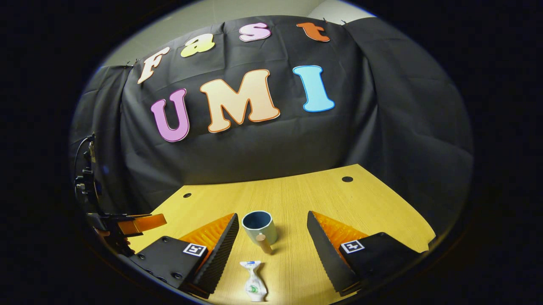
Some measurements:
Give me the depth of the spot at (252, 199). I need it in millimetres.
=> 553 millimetres.
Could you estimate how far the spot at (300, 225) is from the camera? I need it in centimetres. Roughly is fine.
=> 36 centimetres.
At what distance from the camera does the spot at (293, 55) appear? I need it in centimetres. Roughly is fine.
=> 51 centimetres.
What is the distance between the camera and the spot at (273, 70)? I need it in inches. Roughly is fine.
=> 21 inches.
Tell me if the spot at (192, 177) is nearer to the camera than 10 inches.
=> No.
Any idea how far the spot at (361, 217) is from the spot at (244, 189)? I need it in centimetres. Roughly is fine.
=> 53 centimetres.
